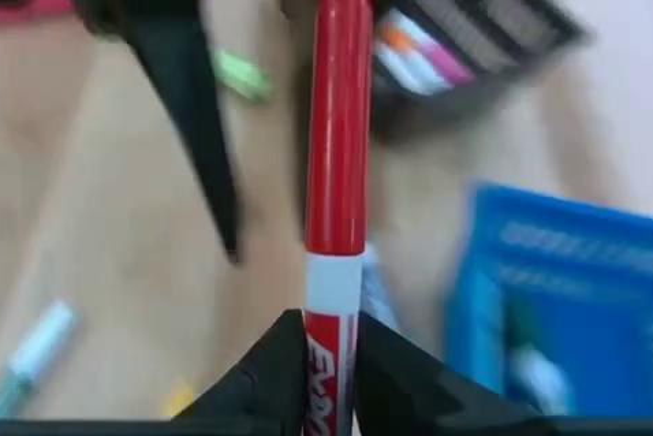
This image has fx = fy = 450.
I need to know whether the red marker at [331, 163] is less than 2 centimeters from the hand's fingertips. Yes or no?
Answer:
No
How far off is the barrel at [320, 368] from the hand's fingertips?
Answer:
Approximately 2.3 centimeters
